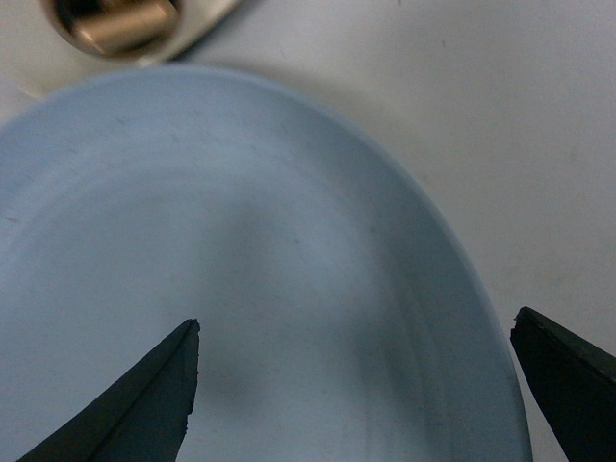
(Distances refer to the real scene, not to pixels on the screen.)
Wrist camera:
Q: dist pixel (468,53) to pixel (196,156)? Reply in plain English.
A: approx 4 inches
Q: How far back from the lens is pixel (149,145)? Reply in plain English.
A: That's 6 inches.
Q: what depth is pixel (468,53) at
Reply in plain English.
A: It's 6 inches away.
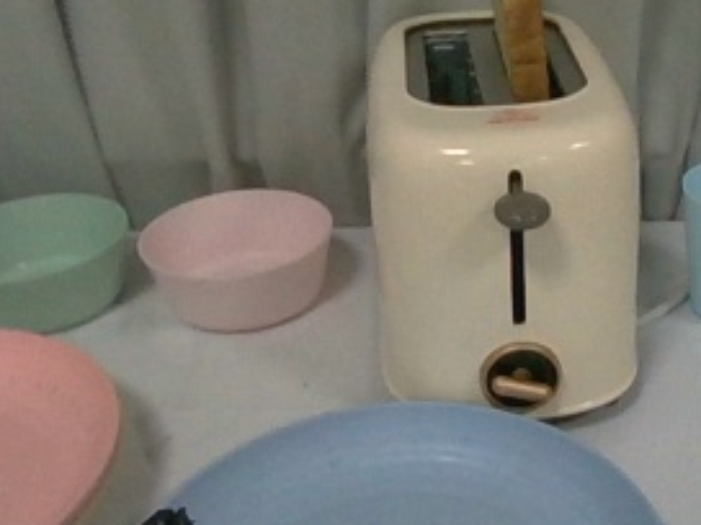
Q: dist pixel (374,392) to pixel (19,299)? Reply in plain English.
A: approx 9 inches
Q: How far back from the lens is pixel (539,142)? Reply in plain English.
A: That's 18 inches.
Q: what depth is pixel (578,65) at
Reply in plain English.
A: It's 21 inches away.
